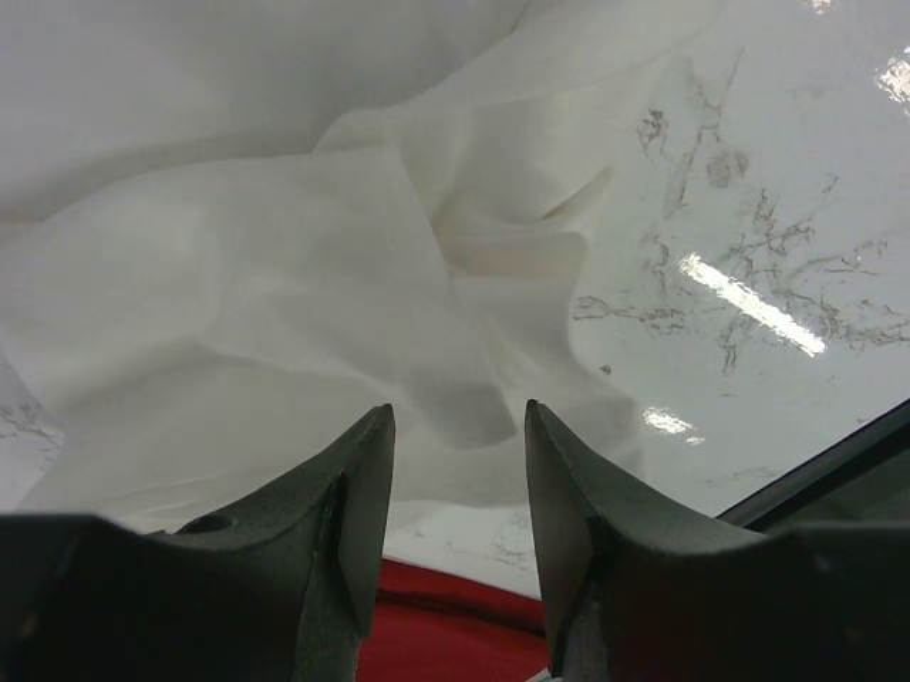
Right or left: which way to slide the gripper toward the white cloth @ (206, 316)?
Left

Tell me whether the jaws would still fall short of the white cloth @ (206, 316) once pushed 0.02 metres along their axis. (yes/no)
Yes

